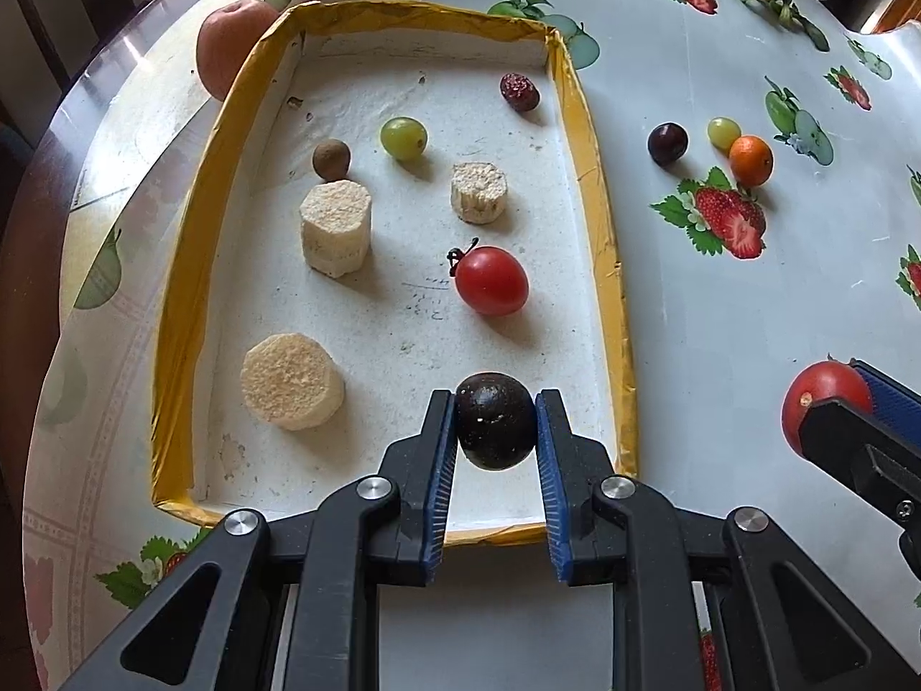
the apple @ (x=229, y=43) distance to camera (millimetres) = 209
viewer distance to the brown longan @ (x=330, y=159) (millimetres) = 214
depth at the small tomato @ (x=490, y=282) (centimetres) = 19
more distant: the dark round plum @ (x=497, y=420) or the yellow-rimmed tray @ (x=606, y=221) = yellow-rimmed tray
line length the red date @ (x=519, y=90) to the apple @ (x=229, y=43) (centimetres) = 19
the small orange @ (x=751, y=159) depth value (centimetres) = 26
